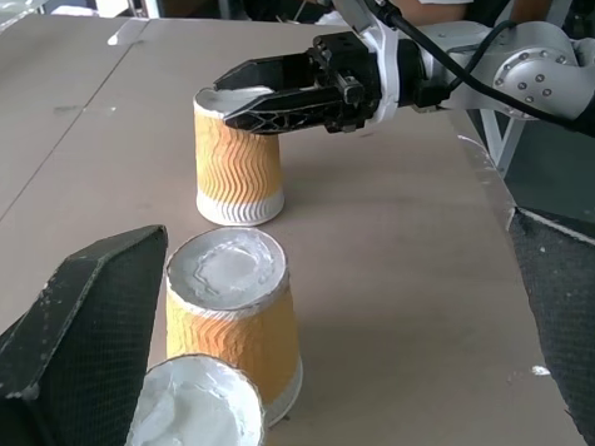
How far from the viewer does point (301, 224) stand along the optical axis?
0.367 metres

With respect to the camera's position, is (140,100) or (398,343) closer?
(398,343)

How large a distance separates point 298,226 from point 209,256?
15.0cm

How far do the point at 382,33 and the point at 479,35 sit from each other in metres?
0.074

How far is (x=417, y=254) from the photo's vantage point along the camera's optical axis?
0.345 m

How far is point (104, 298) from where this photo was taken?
0.236 ft

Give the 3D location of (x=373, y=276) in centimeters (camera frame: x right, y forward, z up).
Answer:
(5.0, 32.8, -3.5)

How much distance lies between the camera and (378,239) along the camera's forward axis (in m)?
0.355

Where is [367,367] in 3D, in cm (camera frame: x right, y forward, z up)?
(3.9, 27.4, -8.0)

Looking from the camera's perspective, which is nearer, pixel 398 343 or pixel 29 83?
pixel 398 343

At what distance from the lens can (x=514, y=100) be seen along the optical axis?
323mm

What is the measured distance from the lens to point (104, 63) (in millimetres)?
573

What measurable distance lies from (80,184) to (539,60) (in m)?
0.344

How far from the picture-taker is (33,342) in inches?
2.40

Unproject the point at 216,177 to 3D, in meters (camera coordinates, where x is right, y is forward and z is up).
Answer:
(-0.055, 0.337, 0.031)

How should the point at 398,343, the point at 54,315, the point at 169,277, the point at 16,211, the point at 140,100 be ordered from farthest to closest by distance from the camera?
the point at 140,100, the point at 16,211, the point at 398,343, the point at 169,277, the point at 54,315

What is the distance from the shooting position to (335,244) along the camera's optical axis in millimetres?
351

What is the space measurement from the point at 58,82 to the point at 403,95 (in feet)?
1.316

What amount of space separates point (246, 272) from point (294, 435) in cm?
9.0

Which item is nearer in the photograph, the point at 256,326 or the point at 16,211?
the point at 256,326

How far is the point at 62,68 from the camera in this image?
55.7 cm

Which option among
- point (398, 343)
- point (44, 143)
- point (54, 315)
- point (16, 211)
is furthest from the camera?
point (44, 143)

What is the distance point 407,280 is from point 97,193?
244 mm
